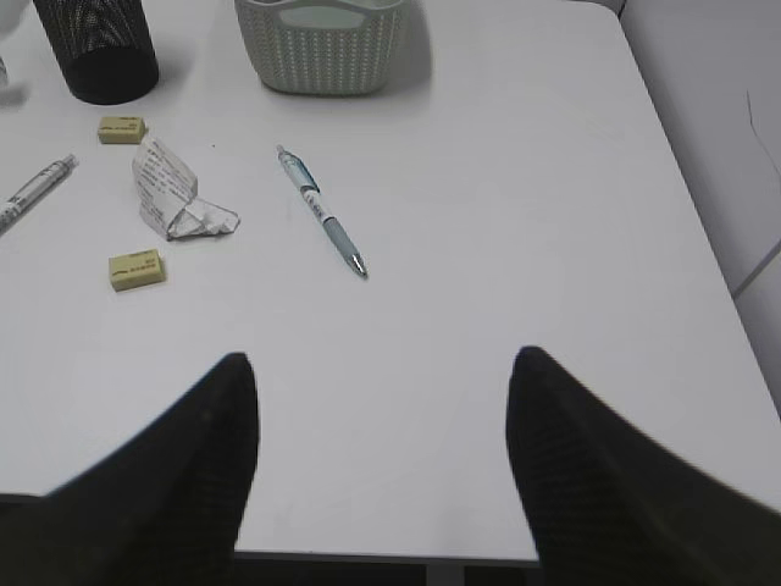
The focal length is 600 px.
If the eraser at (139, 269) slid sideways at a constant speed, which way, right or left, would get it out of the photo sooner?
Left.
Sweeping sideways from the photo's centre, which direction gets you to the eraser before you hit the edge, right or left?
Left.
